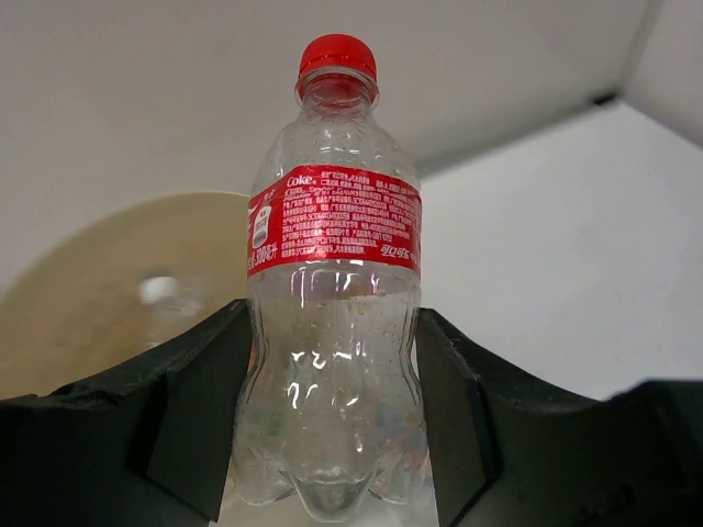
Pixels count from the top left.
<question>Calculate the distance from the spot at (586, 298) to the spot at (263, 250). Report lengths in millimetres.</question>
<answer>Close to 499 millimetres.</answer>
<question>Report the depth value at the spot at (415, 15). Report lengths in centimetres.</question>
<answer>Estimated at 51.0 centimetres.</answer>
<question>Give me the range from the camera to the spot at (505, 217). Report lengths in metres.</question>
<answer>Close to 0.613 metres.</answer>
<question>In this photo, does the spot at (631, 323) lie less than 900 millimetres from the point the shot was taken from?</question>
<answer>yes</answer>
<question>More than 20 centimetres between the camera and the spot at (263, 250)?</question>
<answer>no</answer>
